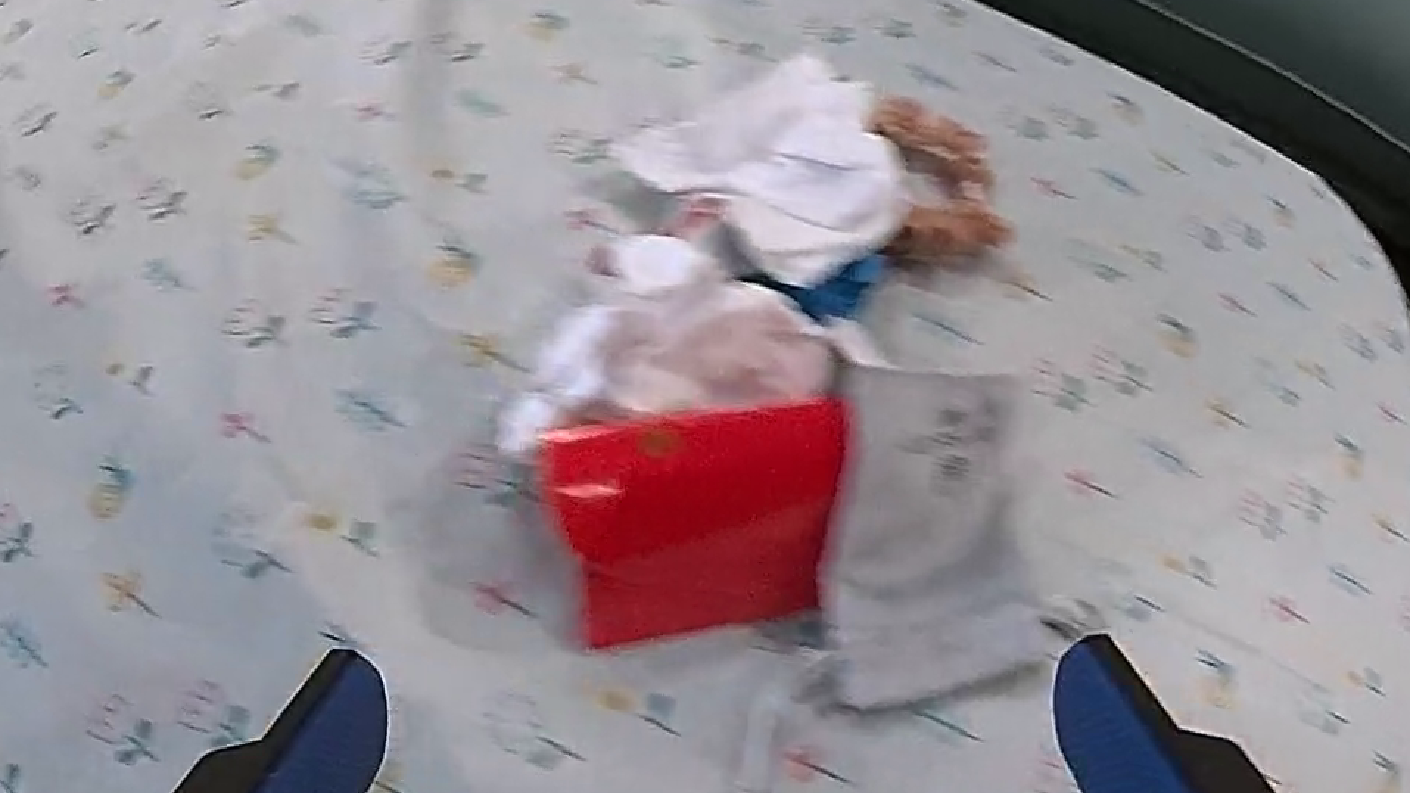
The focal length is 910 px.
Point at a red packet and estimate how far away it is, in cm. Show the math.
Position in the image: (697, 523)
Edges: (565, 540), (835, 505)
Apparent size = √((835 − 565)² + (540 − 505)²) = 272 px
Actual size ≈ 7.1 cm
Depth = focal length × actual size ÷ apparent size = 910 × 7.1 ÷ 272 = 23.8 cm
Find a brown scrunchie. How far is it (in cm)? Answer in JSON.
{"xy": [943, 151], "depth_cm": 34.7}
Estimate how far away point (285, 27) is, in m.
0.34
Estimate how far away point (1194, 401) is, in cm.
31.8
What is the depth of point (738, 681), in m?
0.24
